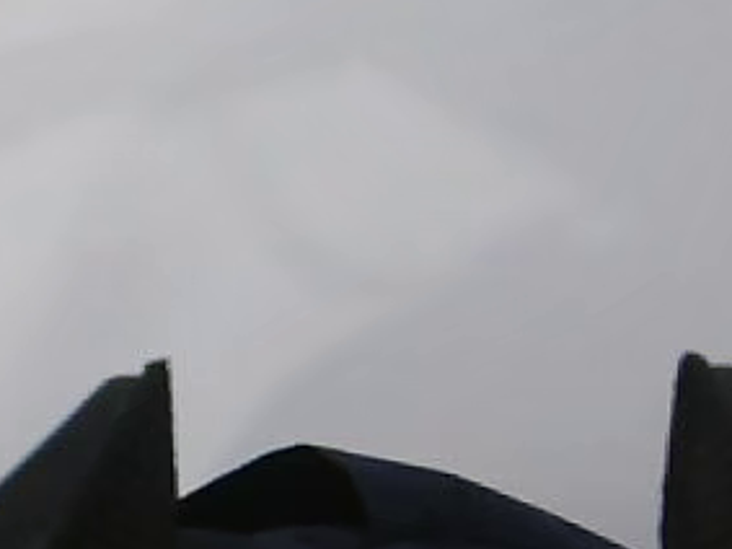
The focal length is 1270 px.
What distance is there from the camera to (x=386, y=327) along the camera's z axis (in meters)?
0.502

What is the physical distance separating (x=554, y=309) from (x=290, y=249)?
0.411ft

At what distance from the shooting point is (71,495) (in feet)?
0.307

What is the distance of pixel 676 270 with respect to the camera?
18.19 inches

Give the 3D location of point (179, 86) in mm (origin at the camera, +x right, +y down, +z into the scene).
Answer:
(-92, -93, 626)

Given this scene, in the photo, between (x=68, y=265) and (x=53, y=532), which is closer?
(x=53, y=532)

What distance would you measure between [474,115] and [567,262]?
0.091m

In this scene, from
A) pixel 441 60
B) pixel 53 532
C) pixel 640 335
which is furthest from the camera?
pixel 441 60

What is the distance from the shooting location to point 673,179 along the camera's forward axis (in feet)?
1.584

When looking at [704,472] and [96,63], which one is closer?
[704,472]

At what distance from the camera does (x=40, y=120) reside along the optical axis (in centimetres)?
65.4

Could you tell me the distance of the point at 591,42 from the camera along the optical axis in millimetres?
535

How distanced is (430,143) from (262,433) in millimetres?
141

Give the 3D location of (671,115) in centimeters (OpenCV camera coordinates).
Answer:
(12.2, -6.3, 49.9)

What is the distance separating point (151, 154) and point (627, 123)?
232 mm

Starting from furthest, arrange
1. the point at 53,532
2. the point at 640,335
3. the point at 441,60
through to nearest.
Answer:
the point at 441,60
the point at 640,335
the point at 53,532

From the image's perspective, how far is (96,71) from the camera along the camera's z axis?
659mm

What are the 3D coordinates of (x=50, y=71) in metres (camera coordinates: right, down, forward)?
(-0.166, -0.108, 0.674)

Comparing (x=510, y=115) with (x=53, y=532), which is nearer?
(x=53, y=532)

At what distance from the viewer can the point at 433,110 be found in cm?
55.1

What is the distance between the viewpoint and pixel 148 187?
595 millimetres

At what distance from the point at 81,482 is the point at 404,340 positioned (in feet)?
1.315

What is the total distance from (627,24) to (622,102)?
4.2 cm
